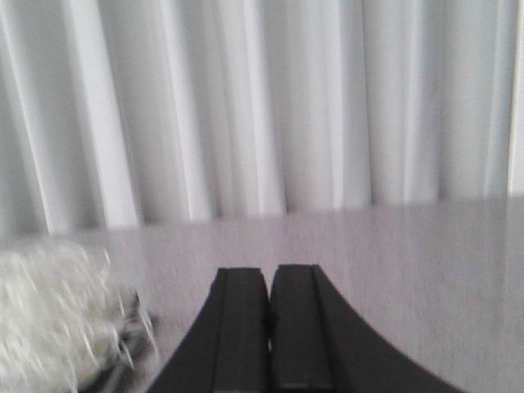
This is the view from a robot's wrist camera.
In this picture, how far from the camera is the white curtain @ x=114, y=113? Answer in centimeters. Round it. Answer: approx. 69 centimeters
